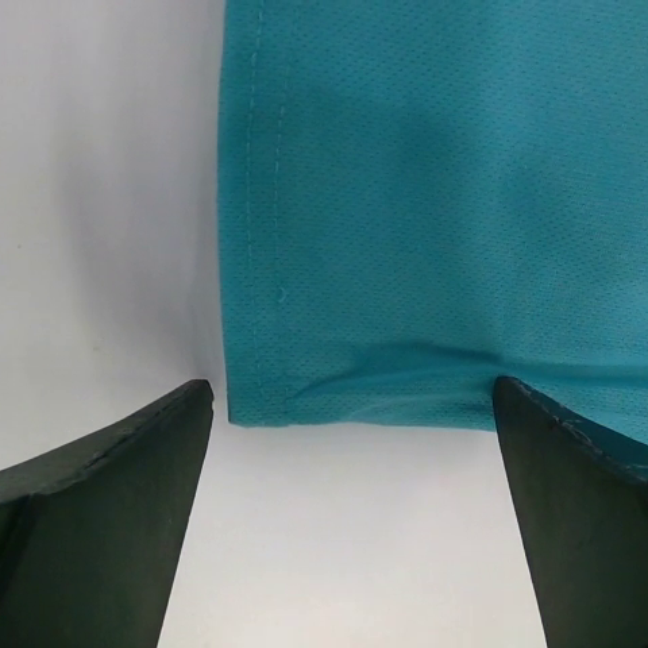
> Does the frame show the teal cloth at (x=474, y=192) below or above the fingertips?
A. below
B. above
B
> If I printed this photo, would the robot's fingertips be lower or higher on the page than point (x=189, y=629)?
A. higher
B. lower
A
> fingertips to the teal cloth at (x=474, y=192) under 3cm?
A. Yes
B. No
B
